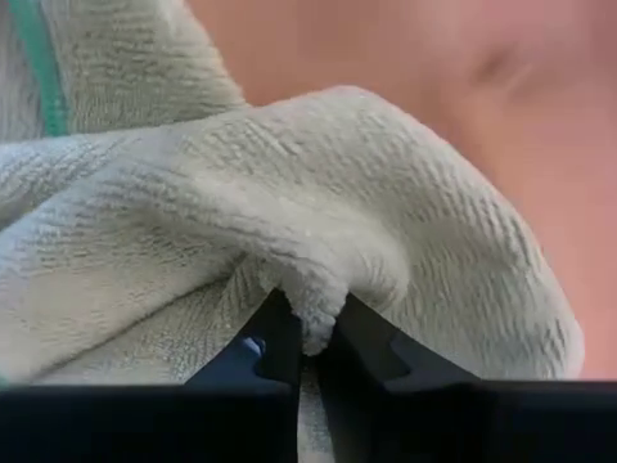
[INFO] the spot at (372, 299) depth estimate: 0.103 meters
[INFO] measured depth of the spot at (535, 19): 0.099 meters
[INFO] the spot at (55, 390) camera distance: 0.033 meters
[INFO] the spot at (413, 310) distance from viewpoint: 0.108 meters
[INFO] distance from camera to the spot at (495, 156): 0.115 meters
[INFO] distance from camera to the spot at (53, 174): 0.094 meters
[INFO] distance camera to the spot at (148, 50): 0.092 meters
